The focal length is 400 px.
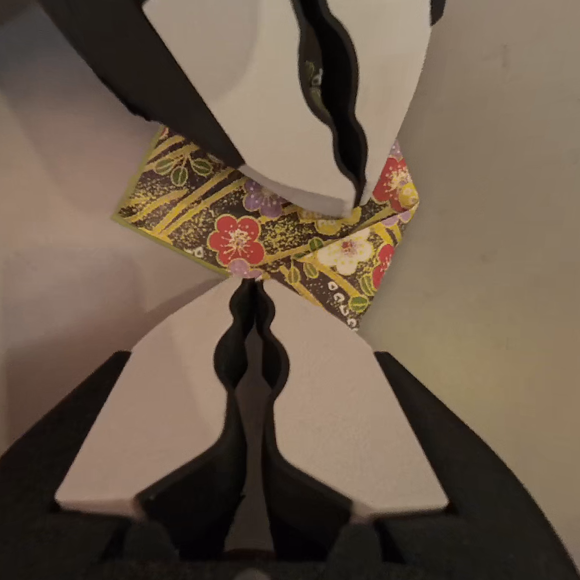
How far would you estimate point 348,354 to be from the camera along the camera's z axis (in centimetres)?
9.5

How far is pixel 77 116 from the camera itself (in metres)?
0.153

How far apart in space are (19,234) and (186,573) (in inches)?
5.69

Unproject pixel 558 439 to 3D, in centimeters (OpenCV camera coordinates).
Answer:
(9.7, 5.5, 15.2)

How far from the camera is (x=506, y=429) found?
15.1cm

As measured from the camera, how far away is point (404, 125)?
0.161 m

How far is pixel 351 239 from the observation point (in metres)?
0.154

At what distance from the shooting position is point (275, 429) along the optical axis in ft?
0.241

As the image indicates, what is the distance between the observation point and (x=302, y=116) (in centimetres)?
10.6

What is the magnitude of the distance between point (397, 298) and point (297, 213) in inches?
1.93

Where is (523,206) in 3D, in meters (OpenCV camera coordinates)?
(0.086, -0.030, 0.161)

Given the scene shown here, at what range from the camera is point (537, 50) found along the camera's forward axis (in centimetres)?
16.7

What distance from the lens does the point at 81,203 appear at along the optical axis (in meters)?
0.149

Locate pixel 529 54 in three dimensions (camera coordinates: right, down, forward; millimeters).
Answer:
(89, -87, 167)
